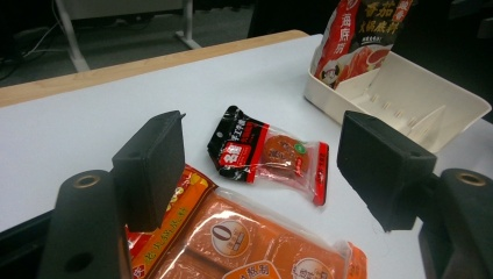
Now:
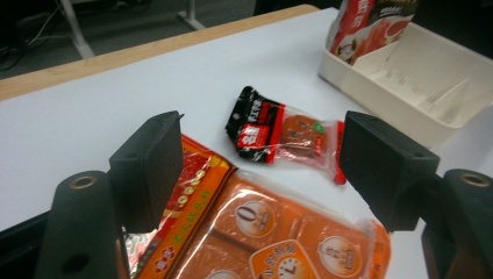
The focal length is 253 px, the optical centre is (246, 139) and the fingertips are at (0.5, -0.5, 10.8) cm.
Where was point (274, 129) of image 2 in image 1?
[256, 149]
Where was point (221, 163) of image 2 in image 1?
[201, 180]
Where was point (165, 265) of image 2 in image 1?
out of view
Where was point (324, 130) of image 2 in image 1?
[306, 151]
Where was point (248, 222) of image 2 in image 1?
[222, 241]
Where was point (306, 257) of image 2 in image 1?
out of view
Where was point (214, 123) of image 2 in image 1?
[197, 141]
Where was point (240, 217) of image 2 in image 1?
[215, 236]
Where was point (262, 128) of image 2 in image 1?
[244, 147]
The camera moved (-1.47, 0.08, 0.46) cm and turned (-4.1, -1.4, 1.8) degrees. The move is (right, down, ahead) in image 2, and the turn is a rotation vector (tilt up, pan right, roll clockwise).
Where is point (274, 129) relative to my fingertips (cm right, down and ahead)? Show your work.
In image 1: (256, 149)
Lens distortion: small
Without the rotation = (256, 149) rotated by (4.1, 1.4, -1.8) degrees = (262, 130)
Disparity in x = 262 - 274 = -12 px
Pixels from centre = 262 - 246 = 16 px
Depth = (focal length * move right - pixels from centre * move ahead) / disparity = (253 * (-1.47) - 16 * 0.46) / (-12) = (-371.91 - 7.36) / (-12) = -379.27 / (-12) = 31.6 cm
Right of the camera = (x - centre x) * depth / focal length = (274 - 246) * 31.6 / 253 = 3.5 cm
Down from the camera = (y - centre y) * depth / focal length = (129 - 139) * 31.6 / 253 = -1.2 cm
Offset = (right, down, depth) - fingertips = (3.5, -1.2, 31.6) - (0.5, -0.5, 10.8) = (3.0, -0.7, 20.8) cm
Between the fingers? no
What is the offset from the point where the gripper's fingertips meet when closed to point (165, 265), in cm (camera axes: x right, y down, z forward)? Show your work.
In image 1: out of view, so can't triangulate
Estimated depth ≈ 20.3 cm
Right of the camera = (x - centre x) * depth / focal length = (165 - 246) * 20.3 / 253 = -6.5 cm
Down from the camera = (y - centre y) * depth / focal length = (265 - 139) * 20.3 / 253 = 10.1 cm
Offset = (right, down, depth) - fingertips = (-6.5, 10.1, 20.3) - (0.5, -0.5, 10.8) = (-7.0, 10.6, 9.5) cm
Between the fingers? no
